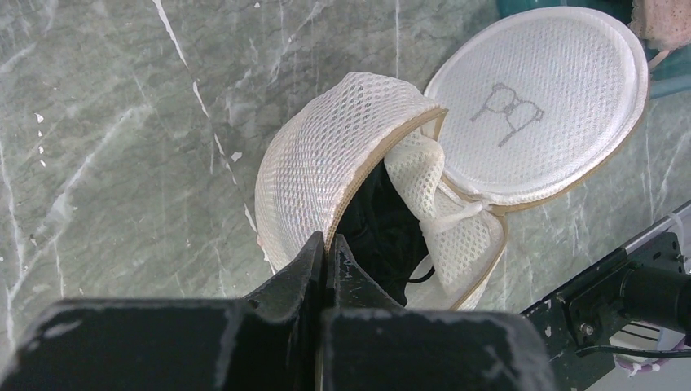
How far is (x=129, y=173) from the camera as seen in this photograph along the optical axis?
0.822 feet

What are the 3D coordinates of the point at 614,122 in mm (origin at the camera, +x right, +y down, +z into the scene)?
(164, -46, 211)

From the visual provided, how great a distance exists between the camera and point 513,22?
0.905 ft

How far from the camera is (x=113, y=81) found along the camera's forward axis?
24.6 centimetres

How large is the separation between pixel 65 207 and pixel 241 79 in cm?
15.3

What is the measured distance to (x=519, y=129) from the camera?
9.62 inches

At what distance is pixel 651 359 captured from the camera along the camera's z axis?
43.2 centimetres

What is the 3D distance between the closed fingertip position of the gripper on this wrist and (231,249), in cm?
15.2

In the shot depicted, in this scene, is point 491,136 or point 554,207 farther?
point 554,207

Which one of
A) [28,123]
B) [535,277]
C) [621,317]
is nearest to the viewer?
[28,123]

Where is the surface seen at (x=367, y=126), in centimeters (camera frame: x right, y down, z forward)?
(1.1, -3.4, 16.9)

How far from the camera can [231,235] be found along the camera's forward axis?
0.901 ft

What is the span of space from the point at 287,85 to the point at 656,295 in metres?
0.44

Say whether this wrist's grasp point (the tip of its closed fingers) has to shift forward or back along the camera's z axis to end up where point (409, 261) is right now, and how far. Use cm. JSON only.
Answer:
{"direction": "forward", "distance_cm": 10.1}

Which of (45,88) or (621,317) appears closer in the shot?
(45,88)

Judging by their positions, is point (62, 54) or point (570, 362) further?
point (570, 362)

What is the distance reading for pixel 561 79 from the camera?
0.24 m

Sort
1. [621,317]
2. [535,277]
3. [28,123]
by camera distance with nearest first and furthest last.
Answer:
1. [28,123]
2. [535,277]
3. [621,317]

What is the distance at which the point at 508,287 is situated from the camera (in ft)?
1.20

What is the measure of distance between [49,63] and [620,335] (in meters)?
0.62

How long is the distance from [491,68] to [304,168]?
7.31 inches

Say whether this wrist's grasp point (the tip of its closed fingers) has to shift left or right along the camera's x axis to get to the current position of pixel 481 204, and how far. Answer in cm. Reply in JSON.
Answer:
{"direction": "right", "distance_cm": 9.7}

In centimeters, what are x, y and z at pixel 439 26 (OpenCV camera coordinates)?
(9.1, -16.3, 33.4)

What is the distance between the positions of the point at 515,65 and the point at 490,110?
39 millimetres

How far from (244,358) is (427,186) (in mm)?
191

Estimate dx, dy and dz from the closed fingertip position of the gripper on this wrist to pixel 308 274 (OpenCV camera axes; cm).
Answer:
(-0.4, 0.3, -5.4)

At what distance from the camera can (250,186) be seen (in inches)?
10.98
